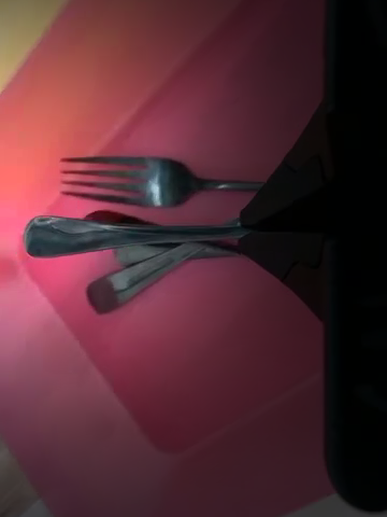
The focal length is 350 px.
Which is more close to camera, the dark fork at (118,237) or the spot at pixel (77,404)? dark fork at (118,237)
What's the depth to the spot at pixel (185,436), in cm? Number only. 20
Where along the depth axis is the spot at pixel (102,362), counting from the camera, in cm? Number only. 21
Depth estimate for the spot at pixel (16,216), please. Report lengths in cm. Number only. 21
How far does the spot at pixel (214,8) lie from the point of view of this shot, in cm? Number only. 15
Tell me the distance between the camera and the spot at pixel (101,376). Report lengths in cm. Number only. 21
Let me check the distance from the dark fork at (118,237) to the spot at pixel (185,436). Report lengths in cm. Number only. 13
